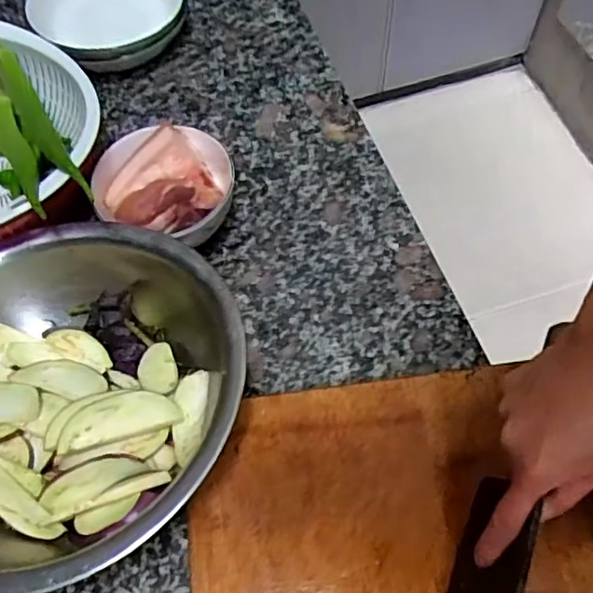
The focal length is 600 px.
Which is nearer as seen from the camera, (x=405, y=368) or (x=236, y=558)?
(x=236, y=558)

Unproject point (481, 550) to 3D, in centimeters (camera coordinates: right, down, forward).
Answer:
(11.2, 15.4, 36.6)

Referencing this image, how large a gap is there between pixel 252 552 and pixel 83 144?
368 millimetres

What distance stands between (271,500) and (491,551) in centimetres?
15.2

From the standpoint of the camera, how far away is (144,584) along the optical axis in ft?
1.40

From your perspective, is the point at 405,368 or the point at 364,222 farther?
the point at 364,222

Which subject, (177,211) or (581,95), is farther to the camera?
(581,95)

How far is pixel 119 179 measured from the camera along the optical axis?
53.1 centimetres

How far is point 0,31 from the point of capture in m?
0.57

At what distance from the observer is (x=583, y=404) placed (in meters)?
0.33

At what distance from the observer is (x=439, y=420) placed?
0.46m

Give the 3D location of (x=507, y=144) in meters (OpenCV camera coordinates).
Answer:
(0.631, -0.455, 1.825)

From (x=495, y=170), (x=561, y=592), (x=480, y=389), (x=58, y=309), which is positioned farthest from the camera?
(x=495, y=170)

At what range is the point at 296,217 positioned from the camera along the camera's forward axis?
57.9 cm

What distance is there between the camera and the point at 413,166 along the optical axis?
1882mm

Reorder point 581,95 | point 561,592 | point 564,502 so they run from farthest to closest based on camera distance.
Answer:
point 581,95, point 561,592, point 564,502

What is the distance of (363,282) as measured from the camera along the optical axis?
1.772 feet

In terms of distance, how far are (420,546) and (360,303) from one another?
20.6 centimetres

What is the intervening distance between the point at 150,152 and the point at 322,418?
27.1 cm

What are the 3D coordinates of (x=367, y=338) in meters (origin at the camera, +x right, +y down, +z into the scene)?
(0.061, 0.036, 0.515)

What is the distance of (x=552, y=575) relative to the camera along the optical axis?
0.41 metres

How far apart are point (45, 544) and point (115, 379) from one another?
125 mm

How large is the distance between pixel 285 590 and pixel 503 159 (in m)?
1.71
